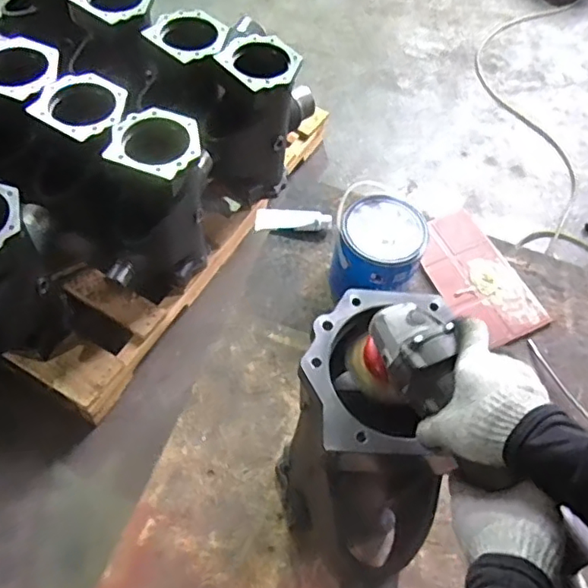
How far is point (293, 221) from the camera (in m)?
1.16
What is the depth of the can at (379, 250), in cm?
104.6
